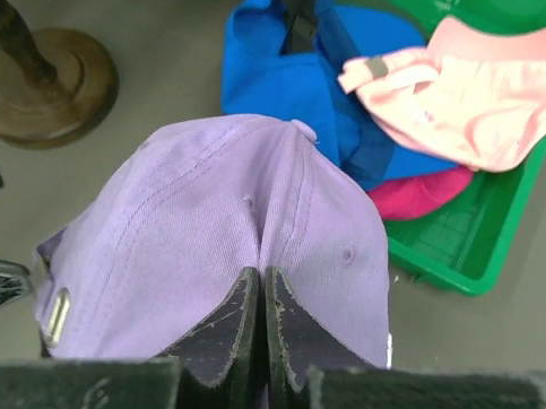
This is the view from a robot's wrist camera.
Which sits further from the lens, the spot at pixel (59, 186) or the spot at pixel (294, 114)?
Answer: spot at pixel (59, 186)
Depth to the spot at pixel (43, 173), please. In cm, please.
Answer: 46.7
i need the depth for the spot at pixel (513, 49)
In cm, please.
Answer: 49.4
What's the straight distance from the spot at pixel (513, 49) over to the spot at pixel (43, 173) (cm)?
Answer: 53.2
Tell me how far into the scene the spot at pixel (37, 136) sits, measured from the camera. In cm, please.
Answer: 46.6
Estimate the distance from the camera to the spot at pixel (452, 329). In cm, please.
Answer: 40.1
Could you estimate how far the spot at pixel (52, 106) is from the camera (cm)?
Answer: 47.3
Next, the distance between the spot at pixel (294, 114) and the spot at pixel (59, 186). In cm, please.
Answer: 26.9
